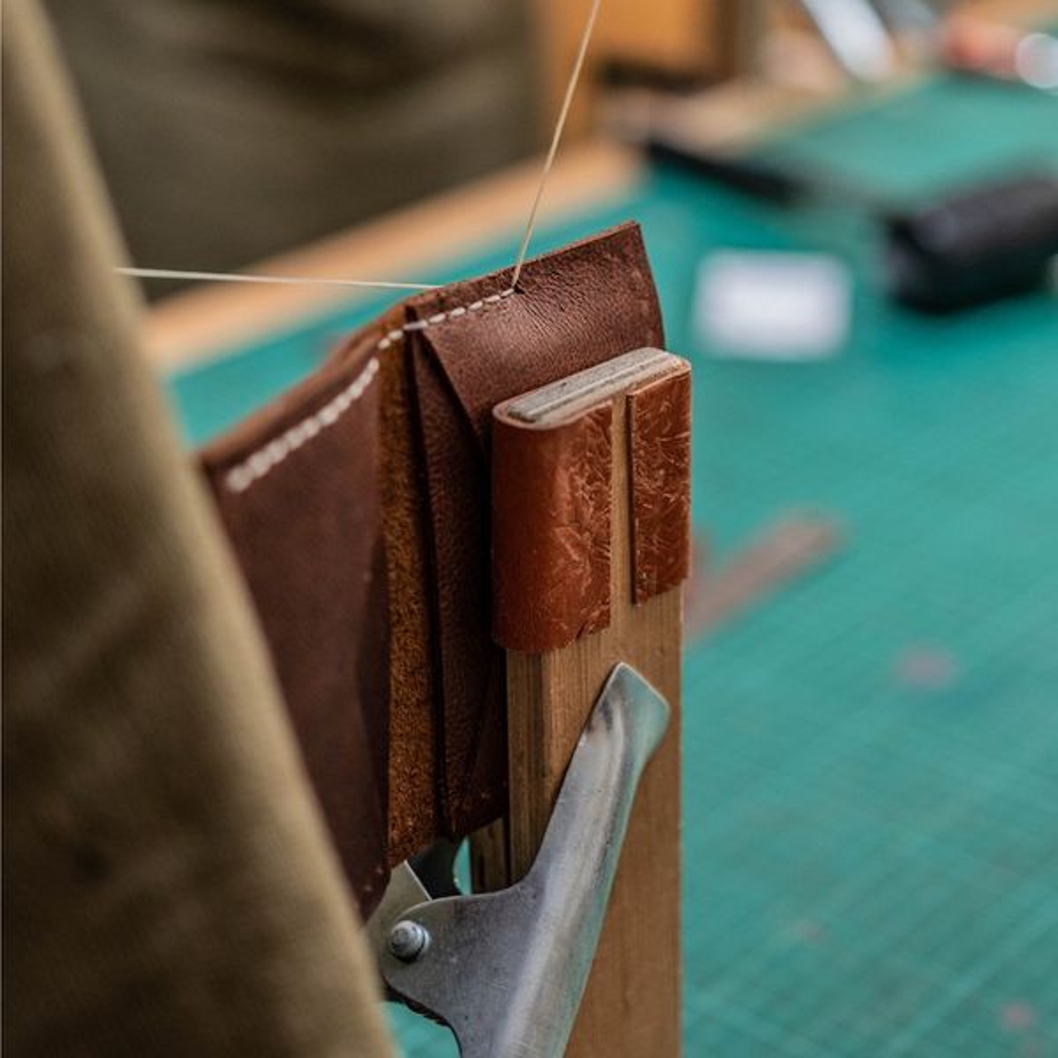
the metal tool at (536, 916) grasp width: 0.029 meters
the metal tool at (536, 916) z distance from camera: 0.441 meters
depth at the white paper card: 1.055 meters
